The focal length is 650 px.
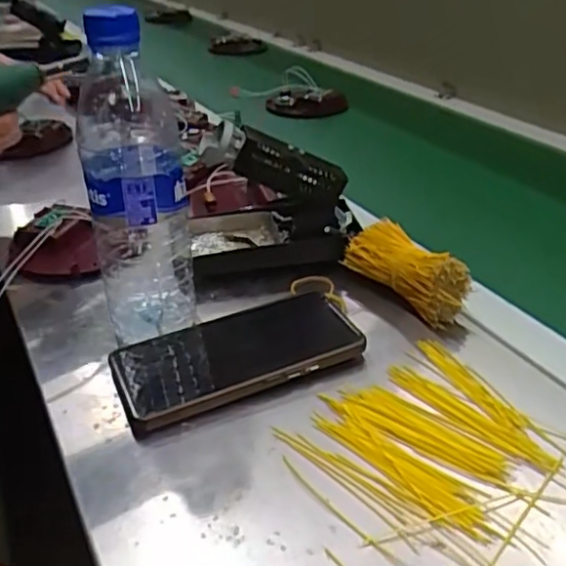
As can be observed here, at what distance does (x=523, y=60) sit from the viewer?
1.531 meters

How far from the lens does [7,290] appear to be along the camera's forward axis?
1.834ft

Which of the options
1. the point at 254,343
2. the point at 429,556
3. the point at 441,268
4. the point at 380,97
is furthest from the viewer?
the point at 380,97

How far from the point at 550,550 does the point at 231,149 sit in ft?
1.150

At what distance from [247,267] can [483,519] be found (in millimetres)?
275

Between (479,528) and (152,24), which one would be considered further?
(152,24)

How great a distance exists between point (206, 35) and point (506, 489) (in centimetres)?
124.3

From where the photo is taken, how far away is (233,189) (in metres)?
0.657

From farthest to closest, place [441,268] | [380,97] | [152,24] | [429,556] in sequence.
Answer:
1. [152,24]
2. [380,97]
3. [441,268]
4. [429,556]

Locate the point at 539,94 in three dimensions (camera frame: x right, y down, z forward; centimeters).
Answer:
(64.3, -47.4, 161.8)

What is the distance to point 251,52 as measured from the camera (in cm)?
129.3

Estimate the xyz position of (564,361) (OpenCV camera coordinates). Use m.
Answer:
(0.188, 0.052, 0.436)

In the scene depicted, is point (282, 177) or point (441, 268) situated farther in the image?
point (282, 177)

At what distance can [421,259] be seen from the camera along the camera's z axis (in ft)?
1.556

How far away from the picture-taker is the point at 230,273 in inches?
21.12

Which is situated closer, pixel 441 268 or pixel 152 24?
pixel 441 268

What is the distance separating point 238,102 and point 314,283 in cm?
59.8

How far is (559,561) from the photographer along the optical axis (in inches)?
12.41

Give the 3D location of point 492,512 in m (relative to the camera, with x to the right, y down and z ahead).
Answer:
(0.108, 0.118, 0.338)

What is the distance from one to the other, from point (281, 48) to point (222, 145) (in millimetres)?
821

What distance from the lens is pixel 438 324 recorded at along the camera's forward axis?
47.7cm

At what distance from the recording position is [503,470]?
1.172 ft
